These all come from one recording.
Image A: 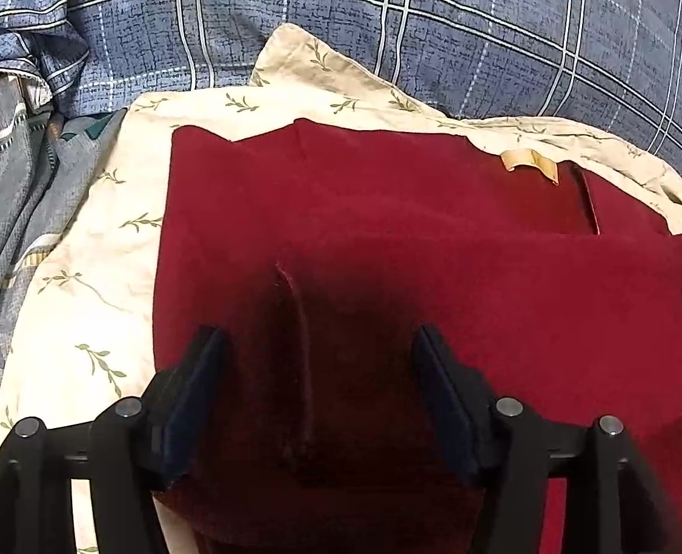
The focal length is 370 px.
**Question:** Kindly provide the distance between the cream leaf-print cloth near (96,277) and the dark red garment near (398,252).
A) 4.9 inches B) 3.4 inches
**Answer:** A) 4.9 inches

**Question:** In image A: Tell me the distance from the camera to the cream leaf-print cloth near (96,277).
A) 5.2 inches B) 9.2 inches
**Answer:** A) 5.2 inches

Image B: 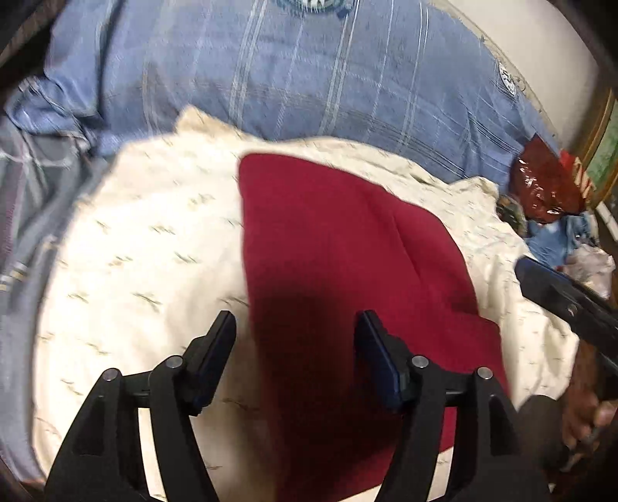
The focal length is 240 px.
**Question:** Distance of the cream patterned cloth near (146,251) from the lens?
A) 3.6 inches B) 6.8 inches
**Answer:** B) 6.8 inches

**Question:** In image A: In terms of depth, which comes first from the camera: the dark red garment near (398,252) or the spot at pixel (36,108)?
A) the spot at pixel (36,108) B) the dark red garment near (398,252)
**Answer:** B) the dark red garment near (398,252)

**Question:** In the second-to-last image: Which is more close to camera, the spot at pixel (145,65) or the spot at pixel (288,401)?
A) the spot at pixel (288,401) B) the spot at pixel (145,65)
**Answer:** A) the spot at pixel (288,401)

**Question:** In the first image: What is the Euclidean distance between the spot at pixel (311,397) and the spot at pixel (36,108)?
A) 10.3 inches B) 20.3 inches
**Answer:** A) 10.3 inches

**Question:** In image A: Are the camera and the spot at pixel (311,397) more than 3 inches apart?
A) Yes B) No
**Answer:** A) Yes

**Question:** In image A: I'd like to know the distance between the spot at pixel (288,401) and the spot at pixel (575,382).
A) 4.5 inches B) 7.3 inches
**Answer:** A) 4.5 inches

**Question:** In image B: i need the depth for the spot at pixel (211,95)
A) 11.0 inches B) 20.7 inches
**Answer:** A) 11.0 inches

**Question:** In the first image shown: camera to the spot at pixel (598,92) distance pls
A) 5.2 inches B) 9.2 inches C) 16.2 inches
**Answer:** B) 9.2 inches

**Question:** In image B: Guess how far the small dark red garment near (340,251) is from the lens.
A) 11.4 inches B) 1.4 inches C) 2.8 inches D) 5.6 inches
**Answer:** D) 5.6 inches

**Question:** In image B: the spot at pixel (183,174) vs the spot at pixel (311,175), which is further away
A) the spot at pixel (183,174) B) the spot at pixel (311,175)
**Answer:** A) the spot at pixel (183,174)

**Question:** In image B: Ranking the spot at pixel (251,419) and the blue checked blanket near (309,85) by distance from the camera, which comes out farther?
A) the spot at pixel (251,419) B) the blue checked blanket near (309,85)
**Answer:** B) the blue checked blanket near (309,85)

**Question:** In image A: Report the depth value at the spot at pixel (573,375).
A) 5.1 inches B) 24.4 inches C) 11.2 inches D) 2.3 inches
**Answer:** A) 5.1 inches

